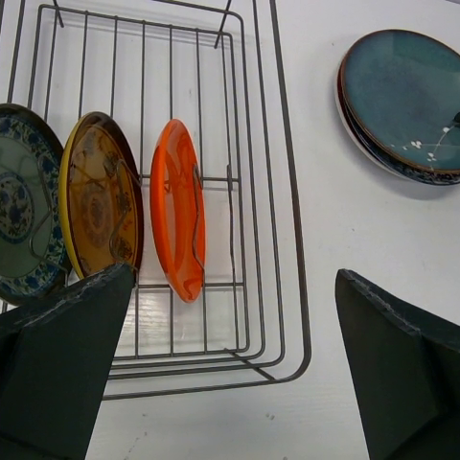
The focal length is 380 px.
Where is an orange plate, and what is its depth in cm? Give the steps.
Location: (176, 196)
Edge pixels: (177, 120), (177, 293)
Size in the image = 293 − 120 = 173 px
Actual size ≈ 13.4 cm
Distance from the camera = focal length × actual size / size in the image = 380 × 13.4 / 173 = 29.4 cm
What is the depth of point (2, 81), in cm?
37.9
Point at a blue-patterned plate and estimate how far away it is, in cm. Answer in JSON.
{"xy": [406, 83], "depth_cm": 49.0}
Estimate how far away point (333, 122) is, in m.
0.478
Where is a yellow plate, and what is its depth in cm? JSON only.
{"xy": [100, 192], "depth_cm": 30.5}
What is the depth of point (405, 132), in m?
0.459
